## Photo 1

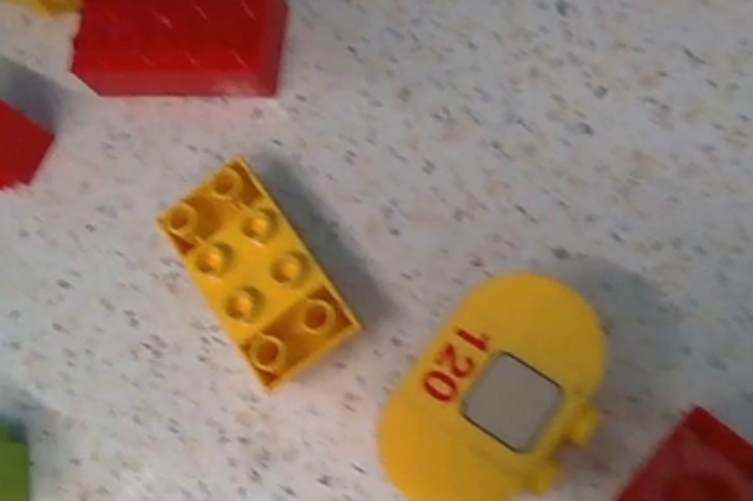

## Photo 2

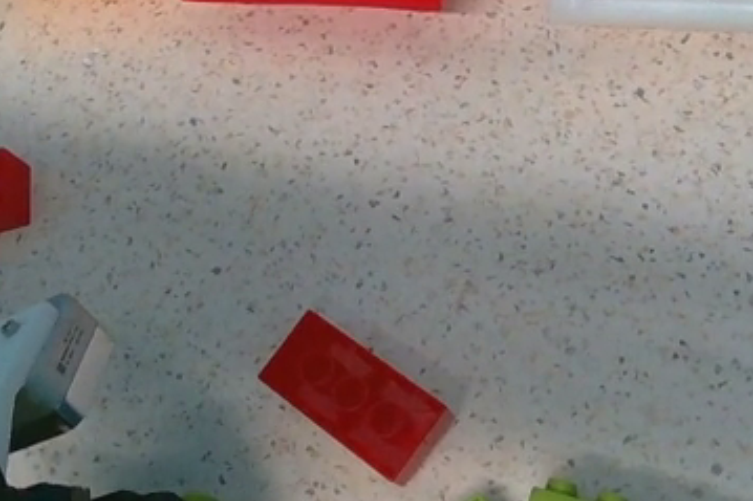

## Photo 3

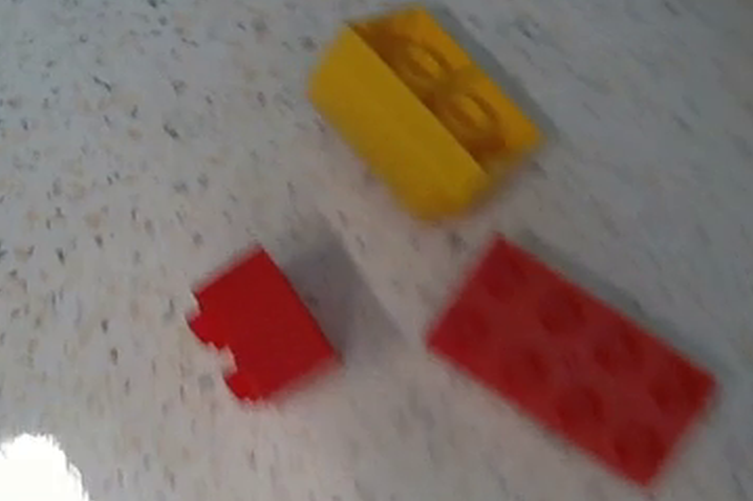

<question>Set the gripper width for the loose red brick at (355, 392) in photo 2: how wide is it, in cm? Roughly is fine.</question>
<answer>3 centimeters or so.</answer>
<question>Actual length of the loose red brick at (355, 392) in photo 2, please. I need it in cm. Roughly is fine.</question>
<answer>Roughly 7 centimeters.</answer>
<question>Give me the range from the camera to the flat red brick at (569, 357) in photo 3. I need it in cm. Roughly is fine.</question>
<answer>Estimated at 19 centimeters.</answer>
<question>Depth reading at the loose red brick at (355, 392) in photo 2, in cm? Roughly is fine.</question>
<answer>Close to 29 centimeters.</answer>
